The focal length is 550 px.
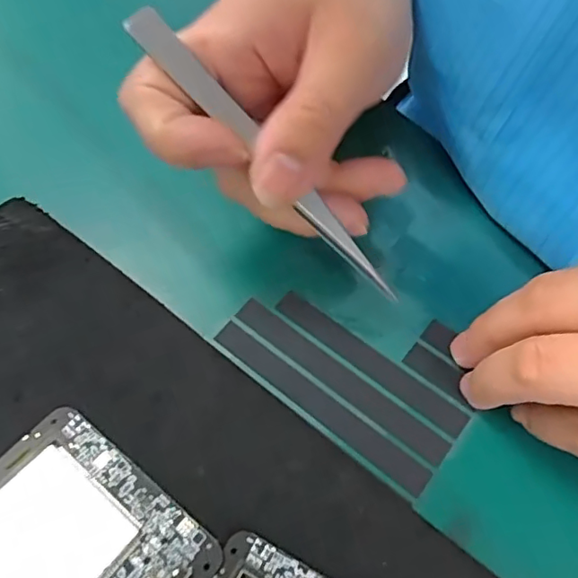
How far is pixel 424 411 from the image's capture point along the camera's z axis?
0.645 ft

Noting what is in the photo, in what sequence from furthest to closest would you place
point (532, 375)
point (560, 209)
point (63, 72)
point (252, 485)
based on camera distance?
1. point (63, 72)
2. point (560, 209)
3. point (252, 485)
4. point (532, 375)

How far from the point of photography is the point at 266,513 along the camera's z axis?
16.9 cm

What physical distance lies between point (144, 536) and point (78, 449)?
3.5cm

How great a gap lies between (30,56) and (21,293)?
481 mm

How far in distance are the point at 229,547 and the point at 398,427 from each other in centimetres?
7.0

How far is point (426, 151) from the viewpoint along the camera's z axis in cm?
23.7

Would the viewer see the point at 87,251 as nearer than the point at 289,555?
No

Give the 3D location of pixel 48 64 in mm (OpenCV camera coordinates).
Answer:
(-260, -244, 599)

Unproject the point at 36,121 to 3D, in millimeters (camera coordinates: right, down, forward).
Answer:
(-290, -192, 635)

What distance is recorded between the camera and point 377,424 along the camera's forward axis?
0.194 meters

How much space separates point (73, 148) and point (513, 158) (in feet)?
1.955

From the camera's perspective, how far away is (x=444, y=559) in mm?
165

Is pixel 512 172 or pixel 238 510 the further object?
pixel 512 172

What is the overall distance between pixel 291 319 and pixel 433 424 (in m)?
0.064

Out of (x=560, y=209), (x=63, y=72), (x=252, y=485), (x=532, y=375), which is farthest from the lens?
(x=63, y=72)

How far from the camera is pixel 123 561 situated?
15.7 centimetres

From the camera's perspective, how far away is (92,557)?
0.519ft

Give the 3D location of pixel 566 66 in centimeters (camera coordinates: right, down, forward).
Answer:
(9.5, -7.6, 18.9)

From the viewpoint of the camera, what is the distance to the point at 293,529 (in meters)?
0.167

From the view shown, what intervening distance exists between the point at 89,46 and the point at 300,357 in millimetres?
541

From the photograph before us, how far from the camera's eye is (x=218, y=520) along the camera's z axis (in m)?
0.167

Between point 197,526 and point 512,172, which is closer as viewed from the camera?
point 197,526
